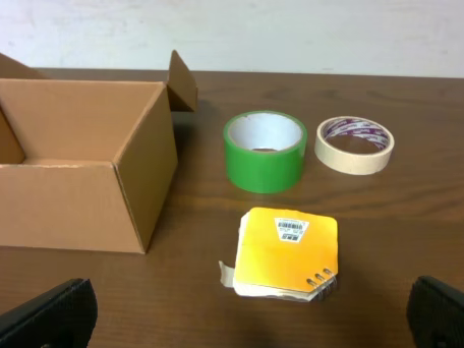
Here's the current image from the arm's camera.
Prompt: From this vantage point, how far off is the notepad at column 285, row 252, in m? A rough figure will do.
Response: around 0.27 m

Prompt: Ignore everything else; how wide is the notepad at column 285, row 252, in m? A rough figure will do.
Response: around 0.08 m

